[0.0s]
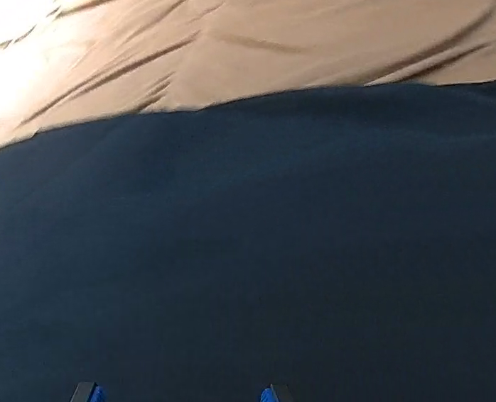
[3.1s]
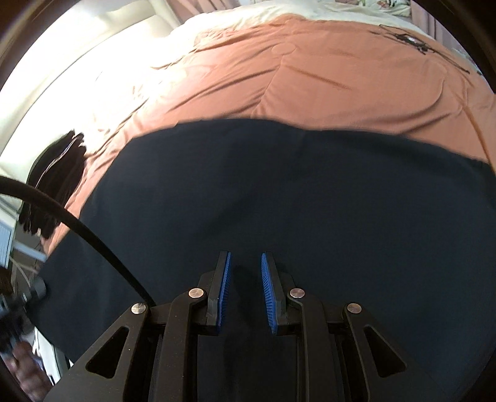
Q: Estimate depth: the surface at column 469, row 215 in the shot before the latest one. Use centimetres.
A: 22.4 cm.
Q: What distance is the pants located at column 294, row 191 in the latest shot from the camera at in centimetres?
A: 15.3 cm.
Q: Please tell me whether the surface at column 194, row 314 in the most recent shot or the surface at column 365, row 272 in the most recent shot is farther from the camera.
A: The surface at column 365, row 272 in the most recent shot.
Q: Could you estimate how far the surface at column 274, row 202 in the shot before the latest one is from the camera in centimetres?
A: 26.5 cm.
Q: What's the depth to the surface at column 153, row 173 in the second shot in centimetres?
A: 20.6 cm.
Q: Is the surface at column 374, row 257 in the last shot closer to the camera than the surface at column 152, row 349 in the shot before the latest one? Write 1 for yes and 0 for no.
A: 1
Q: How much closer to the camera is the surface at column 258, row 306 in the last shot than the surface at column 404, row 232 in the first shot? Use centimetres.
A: 10.6 cm.
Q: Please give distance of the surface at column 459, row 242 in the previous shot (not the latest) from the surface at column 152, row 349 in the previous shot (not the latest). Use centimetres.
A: 17.1 cm.
